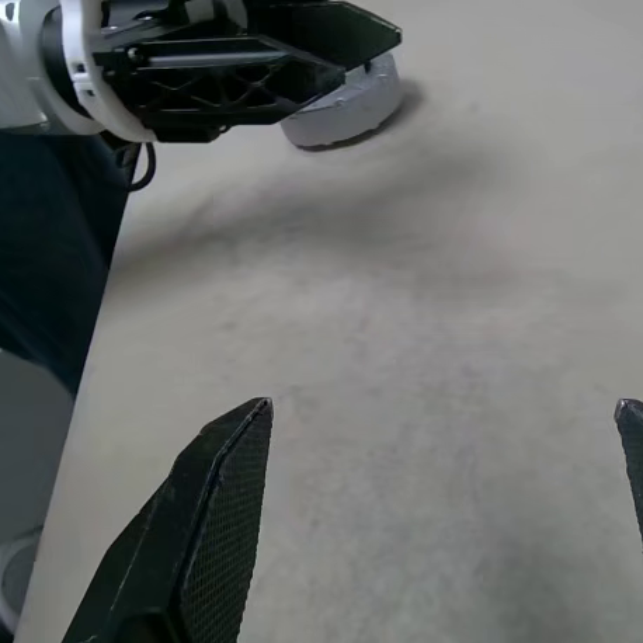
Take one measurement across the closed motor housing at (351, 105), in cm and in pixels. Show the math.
True span ~ 8.0 cm
Edges: (286, 138), (400, 81)
Apparent span = sqrt((400 - 286)**2 + (138 - 81)**2) = 127 px
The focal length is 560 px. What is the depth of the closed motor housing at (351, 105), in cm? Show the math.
Distance = focal length * true span / apparent span = 560 * 8.0 / 127 = 35.3 cm
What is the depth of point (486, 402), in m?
0.192
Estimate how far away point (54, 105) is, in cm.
23.8
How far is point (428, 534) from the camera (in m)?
0.167
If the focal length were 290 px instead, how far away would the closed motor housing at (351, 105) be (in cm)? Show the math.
Distance = focal length * true span / apparent span = 290 * 8.0 / 127 = 18.3 cm
